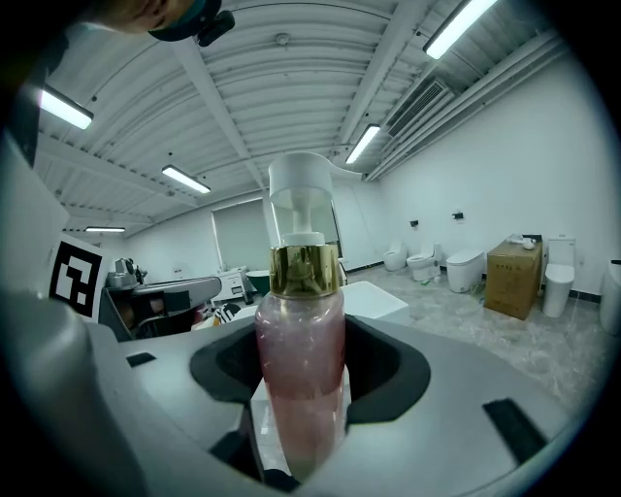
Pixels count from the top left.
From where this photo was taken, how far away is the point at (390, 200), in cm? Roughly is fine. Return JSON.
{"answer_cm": 365}

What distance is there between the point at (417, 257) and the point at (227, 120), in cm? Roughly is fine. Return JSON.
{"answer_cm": 375}

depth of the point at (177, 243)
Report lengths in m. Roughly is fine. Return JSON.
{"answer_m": 3.49}

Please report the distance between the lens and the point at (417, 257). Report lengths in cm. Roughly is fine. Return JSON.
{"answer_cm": 248}

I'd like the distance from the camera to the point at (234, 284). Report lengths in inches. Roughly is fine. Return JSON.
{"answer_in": 130}

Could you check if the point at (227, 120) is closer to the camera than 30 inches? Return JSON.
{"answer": false}

